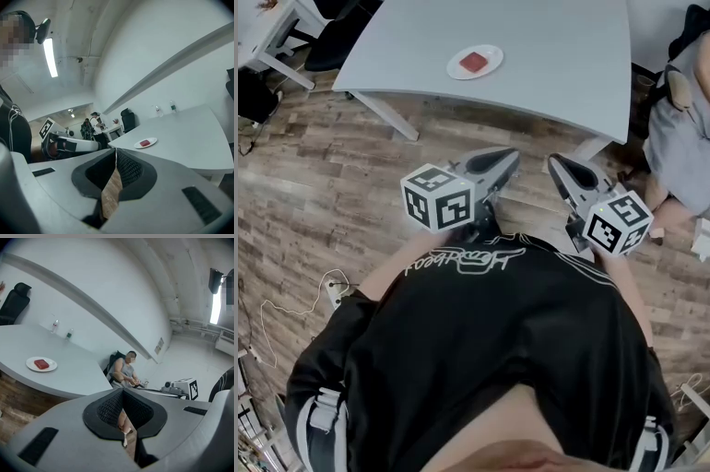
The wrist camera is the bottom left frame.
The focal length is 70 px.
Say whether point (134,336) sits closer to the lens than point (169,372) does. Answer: Yep.
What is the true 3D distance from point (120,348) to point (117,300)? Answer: Estimated: 0.95 m.
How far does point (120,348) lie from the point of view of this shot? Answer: Estimated at 1.54 m.
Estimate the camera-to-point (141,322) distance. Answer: 1.39 m, roughly.
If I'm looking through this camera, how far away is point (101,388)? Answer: Estimated at 0.42 m.
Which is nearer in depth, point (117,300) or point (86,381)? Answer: Should be point (86,381).
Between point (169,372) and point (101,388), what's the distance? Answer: Just about 2.69 m.
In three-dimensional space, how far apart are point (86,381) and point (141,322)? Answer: About 1.52 m, straight-line.
